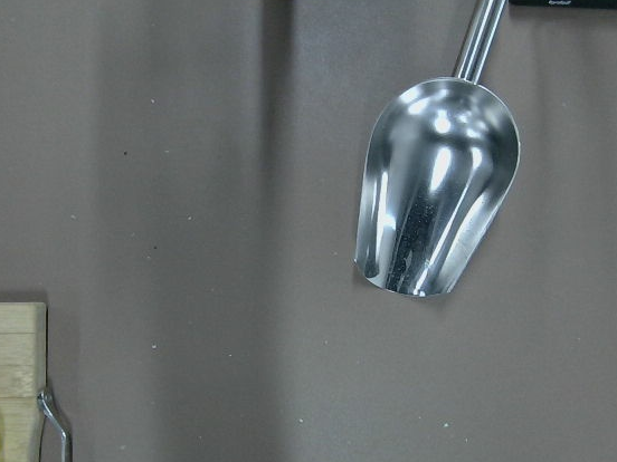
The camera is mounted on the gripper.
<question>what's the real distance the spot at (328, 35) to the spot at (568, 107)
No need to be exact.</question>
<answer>Looks like 18 cm.</answer>
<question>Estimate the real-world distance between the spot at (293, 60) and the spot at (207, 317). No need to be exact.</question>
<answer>About 20 cm apart.</answer>
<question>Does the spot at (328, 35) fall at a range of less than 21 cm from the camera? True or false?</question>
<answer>false</answer>
